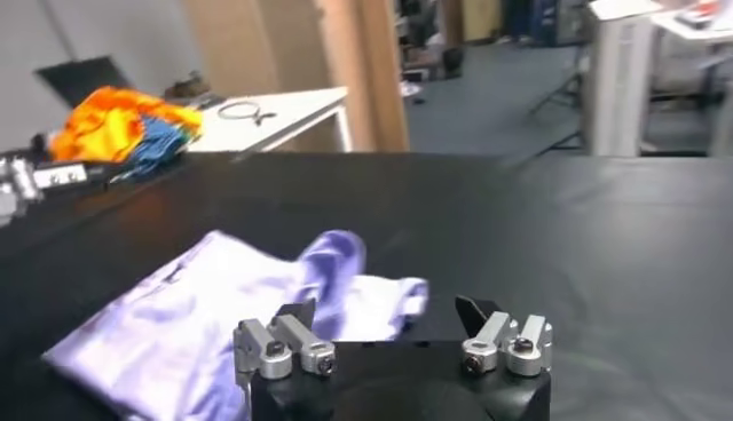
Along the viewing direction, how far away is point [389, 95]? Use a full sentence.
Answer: The distance between the lens and point [389, 95] is 7.5 feet.
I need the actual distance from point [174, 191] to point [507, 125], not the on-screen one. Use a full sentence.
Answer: Taking depth into account, point [174, 191] and point [507, 125] are 9.4 feet apart.
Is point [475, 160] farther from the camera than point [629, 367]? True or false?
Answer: true
